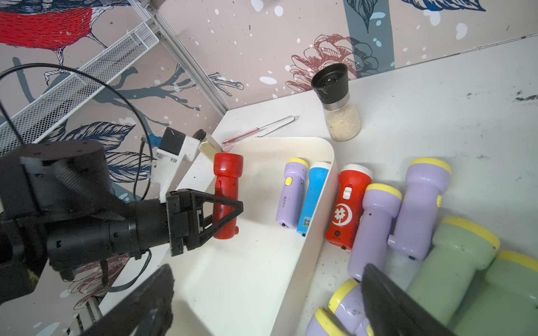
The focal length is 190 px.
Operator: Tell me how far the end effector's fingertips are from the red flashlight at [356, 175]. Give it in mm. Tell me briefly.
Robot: Estimated at 237 millimeters.
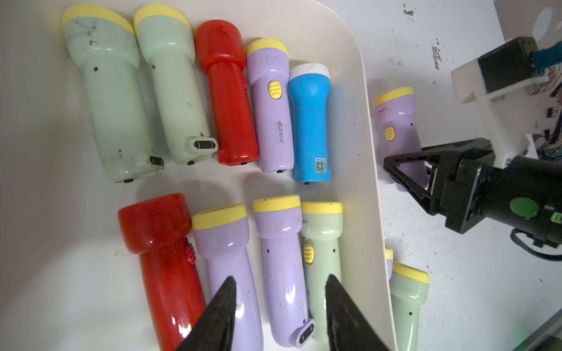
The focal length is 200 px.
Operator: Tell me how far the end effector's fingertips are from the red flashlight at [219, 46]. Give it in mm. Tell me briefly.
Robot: Estimated at 183 millimeters.
